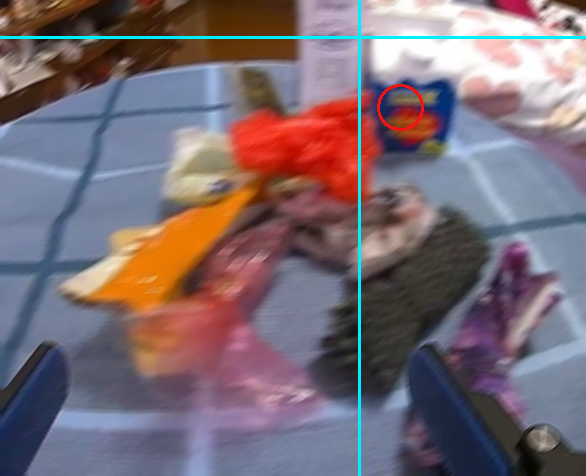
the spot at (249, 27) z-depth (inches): 118
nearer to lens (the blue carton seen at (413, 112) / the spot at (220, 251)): spot at (220, 251)
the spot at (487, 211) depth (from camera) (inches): 12
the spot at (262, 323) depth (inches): 9
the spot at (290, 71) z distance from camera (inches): 19
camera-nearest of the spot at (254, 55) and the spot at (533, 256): spot at (533, 256)
